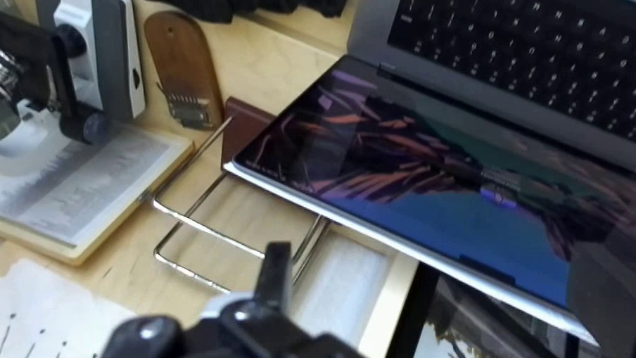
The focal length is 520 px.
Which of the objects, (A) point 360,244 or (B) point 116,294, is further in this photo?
(A) point 360,244

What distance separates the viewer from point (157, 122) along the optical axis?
0.689 m

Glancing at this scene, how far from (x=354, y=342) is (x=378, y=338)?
266 millimetres

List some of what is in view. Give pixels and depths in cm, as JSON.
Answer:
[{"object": "microscope", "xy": [13, 88], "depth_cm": 53.5}]

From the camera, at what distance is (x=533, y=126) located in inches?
19.43

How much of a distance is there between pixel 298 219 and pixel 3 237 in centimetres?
33.0

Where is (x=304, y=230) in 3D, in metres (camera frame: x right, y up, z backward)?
(-0.016, -0.065, -0.651)

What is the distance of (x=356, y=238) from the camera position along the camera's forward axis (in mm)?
680

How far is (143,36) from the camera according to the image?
0.606 metres

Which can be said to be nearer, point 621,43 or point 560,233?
point 560,233

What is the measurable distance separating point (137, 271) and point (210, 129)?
0.194 metres

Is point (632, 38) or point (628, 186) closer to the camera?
point (632, 38)

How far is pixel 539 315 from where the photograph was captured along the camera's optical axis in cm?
30.7

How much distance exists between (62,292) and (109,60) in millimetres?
263

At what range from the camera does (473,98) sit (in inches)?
19.63

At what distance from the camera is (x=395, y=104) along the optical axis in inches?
18.41

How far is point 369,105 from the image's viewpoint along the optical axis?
45.1 cm

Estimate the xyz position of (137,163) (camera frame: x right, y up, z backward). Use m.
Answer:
(-0.228, 0.019, -0.663)
